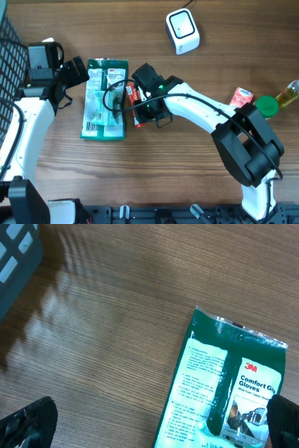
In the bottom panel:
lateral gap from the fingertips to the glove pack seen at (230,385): right by 3.2 inches
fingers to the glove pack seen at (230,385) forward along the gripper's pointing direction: 4.6 inches
